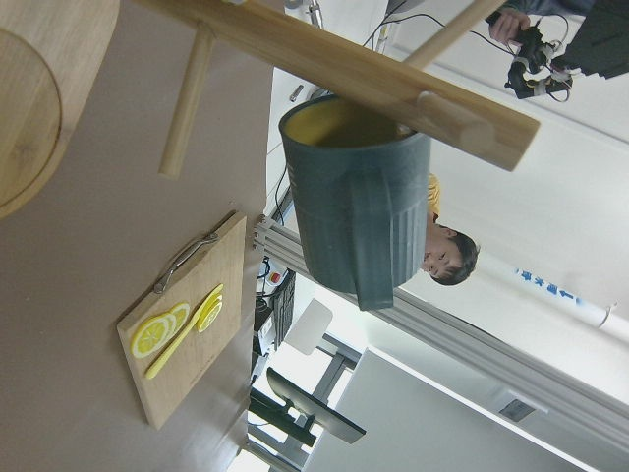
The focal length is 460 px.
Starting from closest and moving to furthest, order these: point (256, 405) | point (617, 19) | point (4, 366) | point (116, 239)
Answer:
point (4, 366)
point (116, 239)
point (617, 19)
point (256, 405)

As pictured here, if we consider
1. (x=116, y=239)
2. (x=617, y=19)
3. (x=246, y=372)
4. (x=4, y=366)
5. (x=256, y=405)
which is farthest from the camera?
(x=256, y=405)

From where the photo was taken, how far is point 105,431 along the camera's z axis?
25.08 inches

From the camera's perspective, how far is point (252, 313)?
101.2cm

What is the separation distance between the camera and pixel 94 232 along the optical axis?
429mm

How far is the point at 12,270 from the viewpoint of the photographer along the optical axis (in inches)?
14.23

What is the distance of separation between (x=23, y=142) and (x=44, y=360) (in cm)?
23.7

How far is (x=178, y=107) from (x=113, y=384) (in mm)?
491

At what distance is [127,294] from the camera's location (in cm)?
52.9

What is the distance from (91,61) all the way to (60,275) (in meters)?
0.193

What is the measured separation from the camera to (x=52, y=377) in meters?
0.473

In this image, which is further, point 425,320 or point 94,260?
point 425,320

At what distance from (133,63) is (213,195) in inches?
9.72

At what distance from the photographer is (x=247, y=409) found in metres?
1.464

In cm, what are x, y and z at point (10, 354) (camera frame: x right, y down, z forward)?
(-26.9, 10.2, 40.2)

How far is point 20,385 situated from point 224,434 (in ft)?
3.266

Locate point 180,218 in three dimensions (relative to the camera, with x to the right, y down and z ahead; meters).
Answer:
(-0.164, -0.024, 0.557)

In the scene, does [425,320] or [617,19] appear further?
[617,19]

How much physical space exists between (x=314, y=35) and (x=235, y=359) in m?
0.949

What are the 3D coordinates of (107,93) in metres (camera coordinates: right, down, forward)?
(-0.166, -0.116, 0.365)

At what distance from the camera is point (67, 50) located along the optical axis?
313 millimetres

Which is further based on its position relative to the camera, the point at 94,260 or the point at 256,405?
the point at 256,405

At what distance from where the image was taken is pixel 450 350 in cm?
72.6
